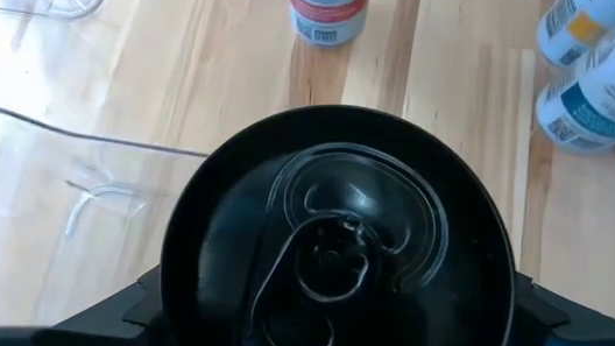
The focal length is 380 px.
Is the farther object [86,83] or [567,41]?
[86,83]

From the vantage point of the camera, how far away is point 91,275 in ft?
0.82

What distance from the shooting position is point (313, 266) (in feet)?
0.22

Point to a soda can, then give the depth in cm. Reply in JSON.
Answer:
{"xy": [334, 248], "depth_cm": 6.7}

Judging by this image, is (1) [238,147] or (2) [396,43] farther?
(2) [396,43]

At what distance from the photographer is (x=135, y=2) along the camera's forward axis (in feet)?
1.01

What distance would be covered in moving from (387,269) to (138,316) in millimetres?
43

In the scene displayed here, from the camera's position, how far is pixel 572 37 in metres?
0.25

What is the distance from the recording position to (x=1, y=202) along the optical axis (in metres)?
0.27

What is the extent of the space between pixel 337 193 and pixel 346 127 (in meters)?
0.01

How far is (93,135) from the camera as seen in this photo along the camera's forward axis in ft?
0.91

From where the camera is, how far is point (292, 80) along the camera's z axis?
11.13 inches

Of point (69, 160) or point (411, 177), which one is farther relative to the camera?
point (69, 160)

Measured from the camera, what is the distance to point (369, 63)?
0.28 meters

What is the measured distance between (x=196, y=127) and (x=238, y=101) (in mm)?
36

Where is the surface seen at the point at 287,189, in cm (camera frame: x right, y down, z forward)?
(-0.4, 0.3, 7.3)

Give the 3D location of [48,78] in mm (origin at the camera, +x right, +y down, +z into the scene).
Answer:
(-205, -75, 291)

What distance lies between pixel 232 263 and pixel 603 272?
0.27 meters
